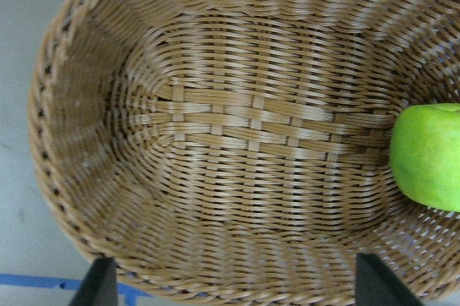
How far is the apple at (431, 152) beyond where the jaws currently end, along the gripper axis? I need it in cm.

roughly 9.8 centimeters

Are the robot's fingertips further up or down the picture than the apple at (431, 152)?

down

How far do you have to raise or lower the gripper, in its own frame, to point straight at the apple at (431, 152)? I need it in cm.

up by 3.0 centimeters

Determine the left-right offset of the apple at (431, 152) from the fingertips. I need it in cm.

right by 13.6 centimeters

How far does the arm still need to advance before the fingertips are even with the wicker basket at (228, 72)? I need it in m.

roughly 0.149 meters

